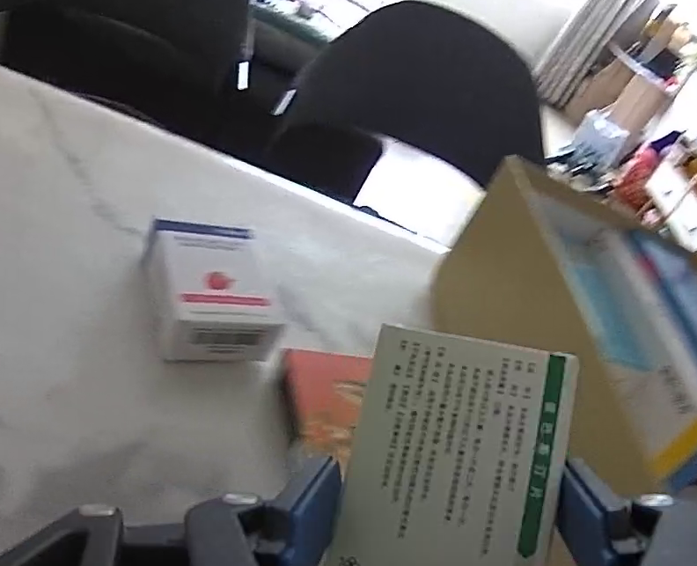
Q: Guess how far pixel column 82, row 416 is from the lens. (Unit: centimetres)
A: ~27.4 cm
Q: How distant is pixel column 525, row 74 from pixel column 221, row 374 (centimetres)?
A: ~91.5 cm
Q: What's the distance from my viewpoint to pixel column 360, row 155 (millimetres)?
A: ~1205 mm
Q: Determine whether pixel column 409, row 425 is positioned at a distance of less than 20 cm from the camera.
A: Yes
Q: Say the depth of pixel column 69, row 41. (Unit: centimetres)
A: ~104.5 cm
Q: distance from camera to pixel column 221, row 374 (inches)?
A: ~13.0 in
